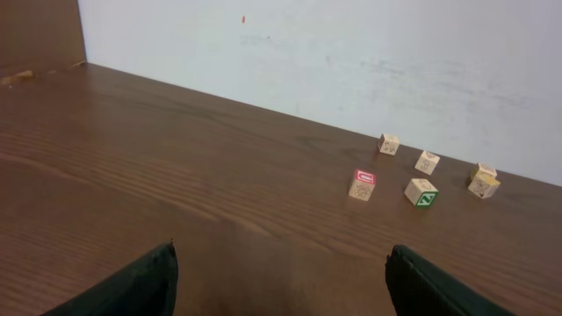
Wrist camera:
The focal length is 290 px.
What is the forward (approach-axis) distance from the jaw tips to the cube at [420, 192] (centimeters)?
Approx. 28 cm.
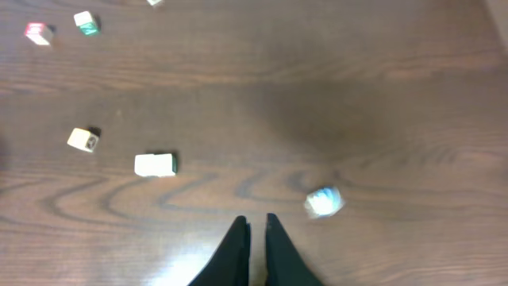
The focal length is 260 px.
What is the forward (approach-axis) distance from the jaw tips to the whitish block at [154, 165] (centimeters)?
Approx. 30 cm.
